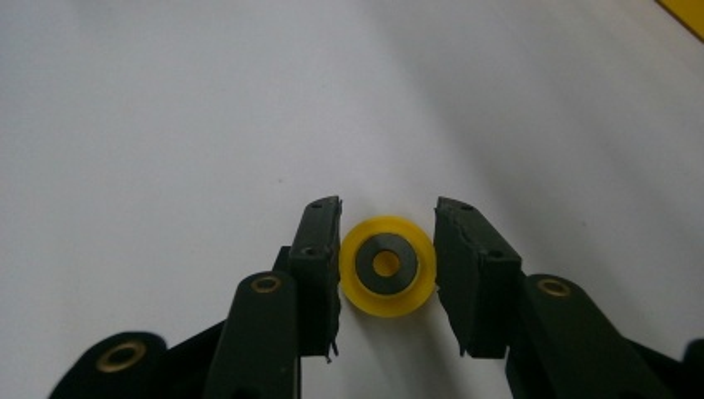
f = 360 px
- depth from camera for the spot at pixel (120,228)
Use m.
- 0.132 meters
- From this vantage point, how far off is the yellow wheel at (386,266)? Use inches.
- 3.4 inches
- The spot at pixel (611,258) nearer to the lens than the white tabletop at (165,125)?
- Yes
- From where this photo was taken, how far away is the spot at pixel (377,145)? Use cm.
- 13.6 centimeters
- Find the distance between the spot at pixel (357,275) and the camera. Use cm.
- 8.7 centimeters
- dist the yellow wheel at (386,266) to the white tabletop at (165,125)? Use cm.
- 11.5 centimeters
